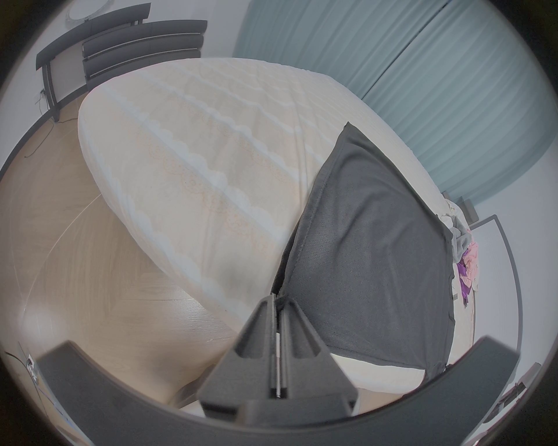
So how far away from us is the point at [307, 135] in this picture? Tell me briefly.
From where the picture was taken, the point at [307, 135] is about 23.1 cm away.
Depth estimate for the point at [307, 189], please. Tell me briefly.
Measured from the camera, the point at [307, 189] is 17.7 cm away.
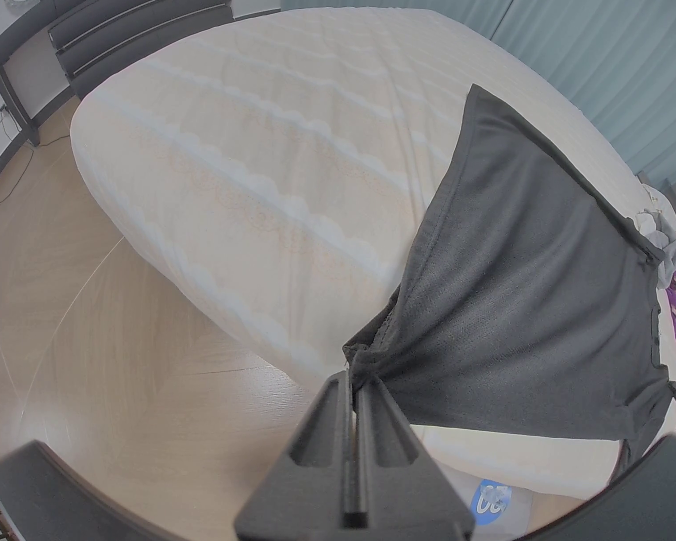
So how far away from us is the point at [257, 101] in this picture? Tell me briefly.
From where the picture was taken, the point at [257, 101] is about 18.7 cm away.
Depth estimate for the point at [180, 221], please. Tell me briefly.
Measured from the camera, the point at [180, 221] is 14.7 cm away.
